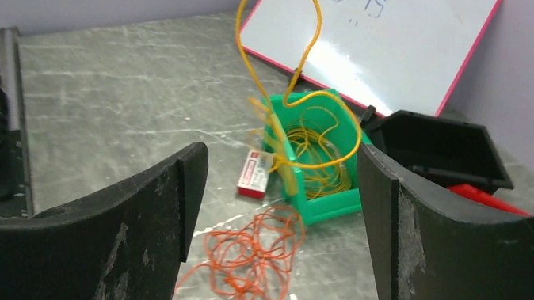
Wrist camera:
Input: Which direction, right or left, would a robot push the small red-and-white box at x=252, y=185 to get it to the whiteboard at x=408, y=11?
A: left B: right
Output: B
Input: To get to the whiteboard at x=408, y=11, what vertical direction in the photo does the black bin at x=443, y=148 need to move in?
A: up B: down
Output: A
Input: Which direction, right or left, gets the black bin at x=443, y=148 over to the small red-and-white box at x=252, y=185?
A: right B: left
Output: B
